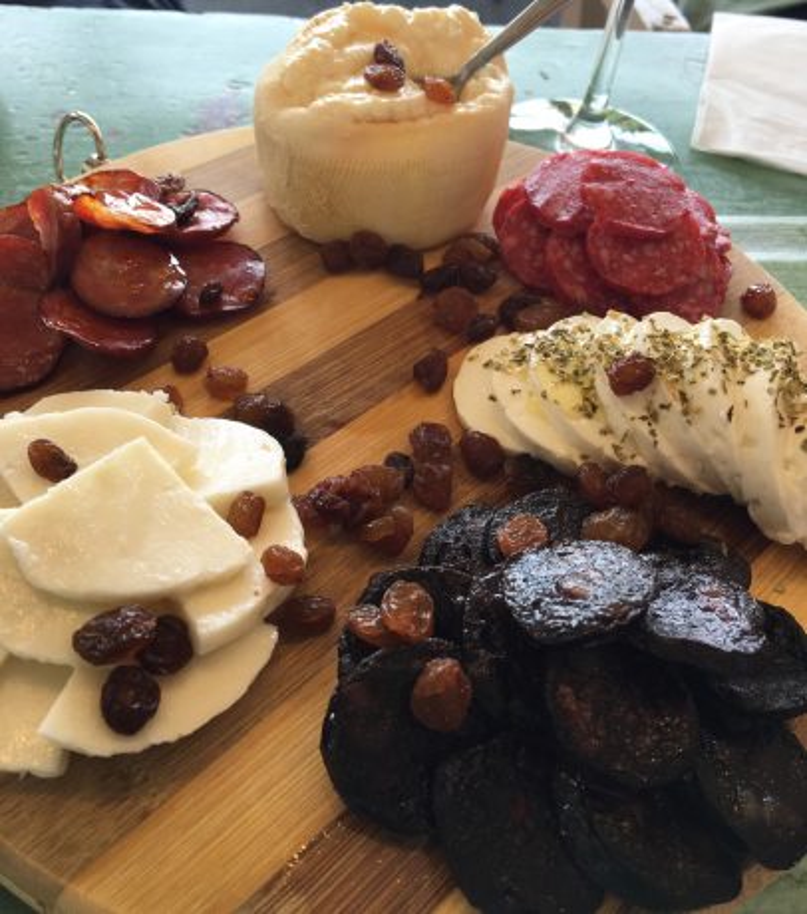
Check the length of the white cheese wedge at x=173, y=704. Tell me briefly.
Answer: 59mm.
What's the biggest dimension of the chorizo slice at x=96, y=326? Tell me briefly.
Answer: It comes to about 38mm.
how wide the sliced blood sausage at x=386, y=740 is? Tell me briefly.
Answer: Somewhere near 42mm.
